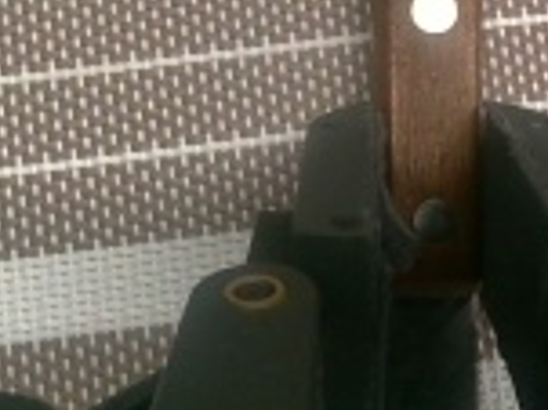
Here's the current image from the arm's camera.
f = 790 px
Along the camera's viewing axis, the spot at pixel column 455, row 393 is 9.3 cm out.
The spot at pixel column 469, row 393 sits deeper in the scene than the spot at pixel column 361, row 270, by 2.1 cm.
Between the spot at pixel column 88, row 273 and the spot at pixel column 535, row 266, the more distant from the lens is the spot at pixel column 88, row 273.
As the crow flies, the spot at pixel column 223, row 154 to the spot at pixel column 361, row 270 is 4.3 cm.
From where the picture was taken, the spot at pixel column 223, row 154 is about 11.1 cm away.
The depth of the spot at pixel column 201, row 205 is 11.0 cm.
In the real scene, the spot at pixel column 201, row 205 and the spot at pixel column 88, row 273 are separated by 1.8 cm, point to point.
